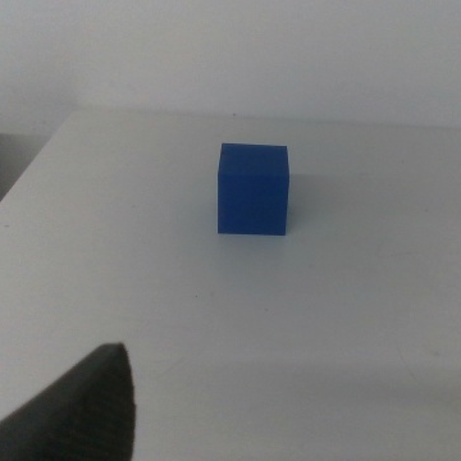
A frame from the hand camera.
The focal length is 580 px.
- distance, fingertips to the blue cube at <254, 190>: 30 centimeters
